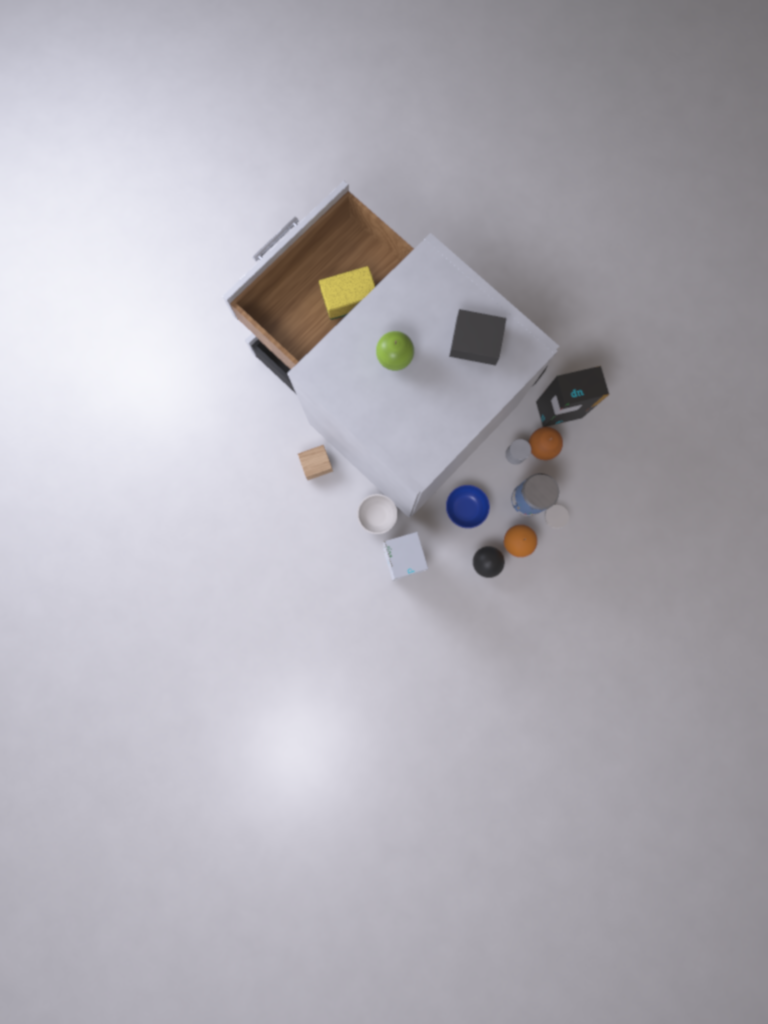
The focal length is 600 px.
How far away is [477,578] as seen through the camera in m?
1.268

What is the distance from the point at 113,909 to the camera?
46.42 inches

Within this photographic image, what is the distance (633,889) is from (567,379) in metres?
1.018

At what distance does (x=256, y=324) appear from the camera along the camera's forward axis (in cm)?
105.3

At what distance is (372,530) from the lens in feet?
4.148

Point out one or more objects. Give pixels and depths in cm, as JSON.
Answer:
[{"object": "ball", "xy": [488, 562], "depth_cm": 120.7}]

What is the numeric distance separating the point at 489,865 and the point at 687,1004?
0.456 metres

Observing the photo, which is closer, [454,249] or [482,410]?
[482,410]

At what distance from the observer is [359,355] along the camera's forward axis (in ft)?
3.323

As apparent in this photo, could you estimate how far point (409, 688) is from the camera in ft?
4.061

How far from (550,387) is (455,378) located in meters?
0.297

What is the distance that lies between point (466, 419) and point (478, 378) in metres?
0.075

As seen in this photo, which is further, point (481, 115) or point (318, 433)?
point (481, 115)

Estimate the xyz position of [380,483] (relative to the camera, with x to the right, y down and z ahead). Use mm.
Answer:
(-7, -57, 1203)

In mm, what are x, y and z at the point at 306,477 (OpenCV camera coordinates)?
(-164, -73, 1261)

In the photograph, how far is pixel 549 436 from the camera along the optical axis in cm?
124.3

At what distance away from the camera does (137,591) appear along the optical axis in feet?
4.141

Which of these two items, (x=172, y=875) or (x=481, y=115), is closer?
(x=172, y=875)
